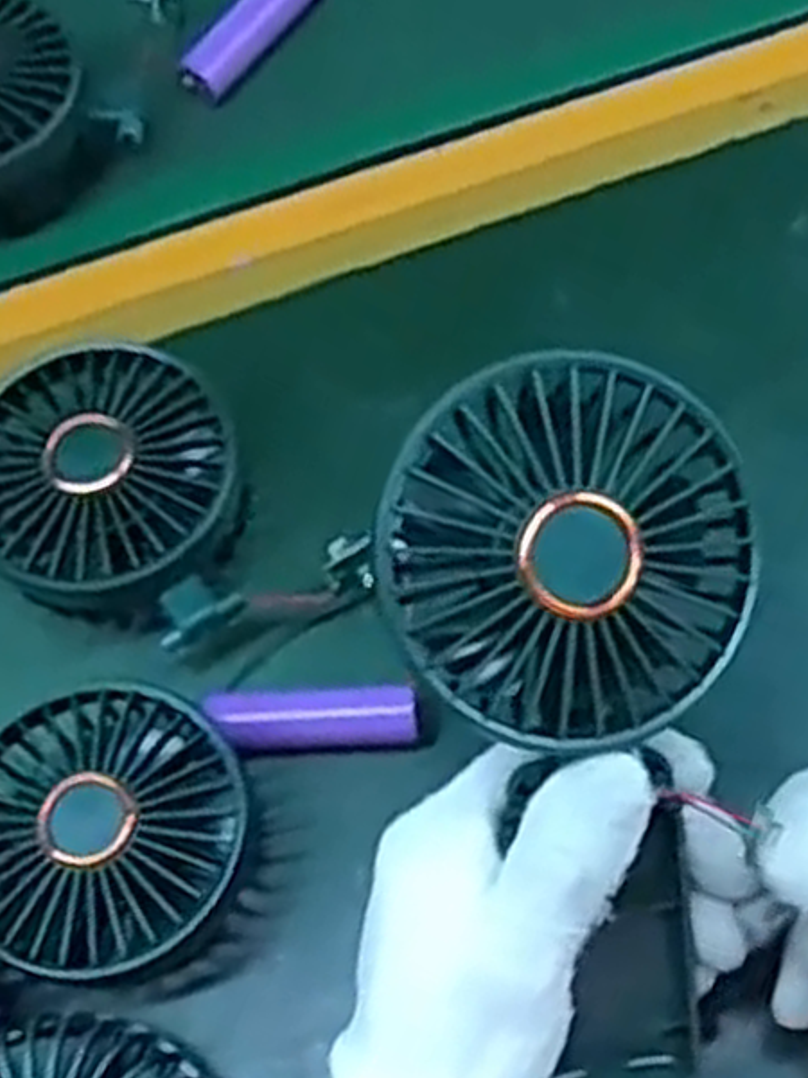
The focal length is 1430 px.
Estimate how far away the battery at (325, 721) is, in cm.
44.8
